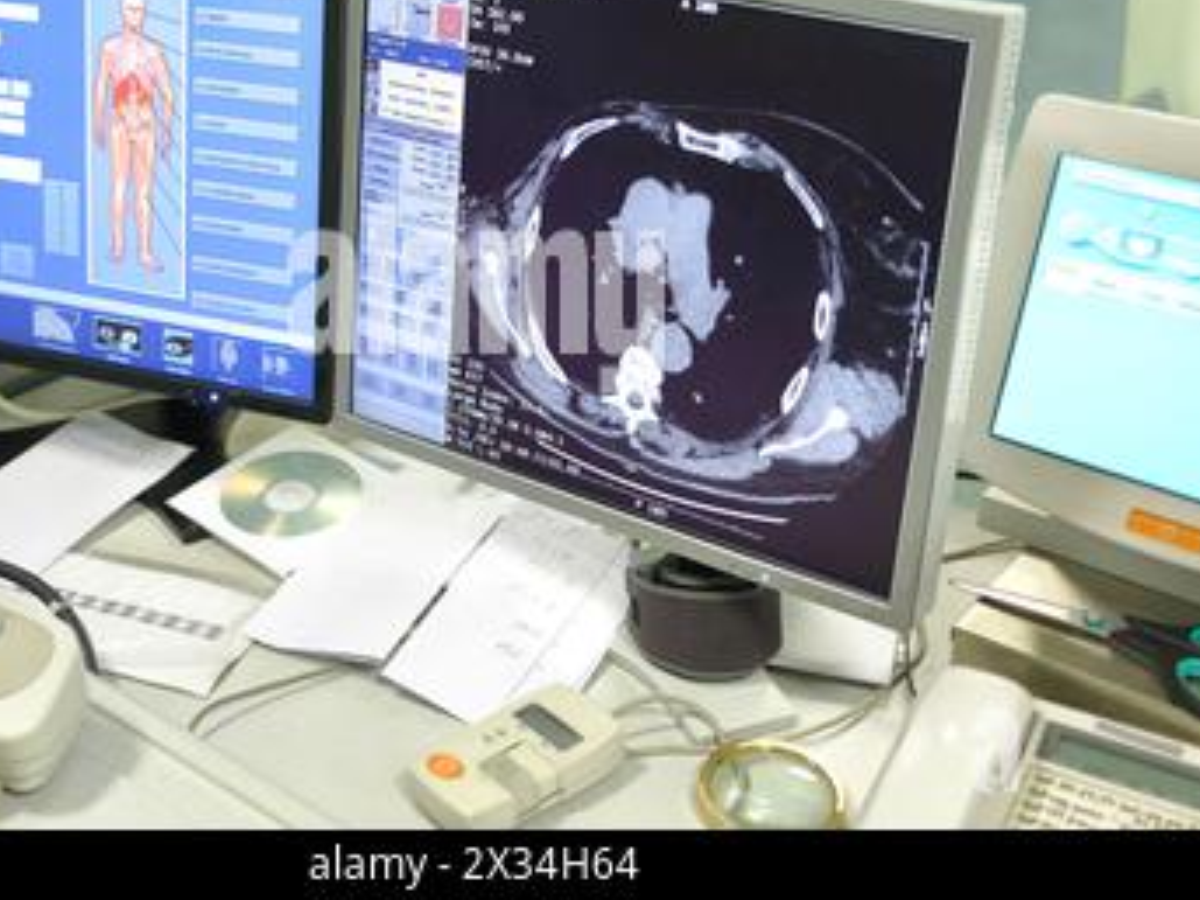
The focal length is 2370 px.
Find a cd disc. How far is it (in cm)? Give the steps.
Pixel: (292, 495)
Edge pixels: (222, 502), (358, 485)
Apparent span = √((358 − 222)² + (502 − 485)²) = 137 px
True span ≈ 11.0 cm
Depth = focal length × true span / apparent span = 2370 × 11.0 / 137 = 190.3 cm
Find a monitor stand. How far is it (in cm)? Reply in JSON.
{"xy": [145, 418], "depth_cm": 200.0}
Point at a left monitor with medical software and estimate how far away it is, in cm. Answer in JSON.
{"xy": [89, 131], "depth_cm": 184.4}
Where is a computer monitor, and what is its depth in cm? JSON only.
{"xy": [669, 243], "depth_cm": 161.9}
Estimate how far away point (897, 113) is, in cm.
149.9
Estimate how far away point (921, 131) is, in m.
1.493
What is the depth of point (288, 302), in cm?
181.9
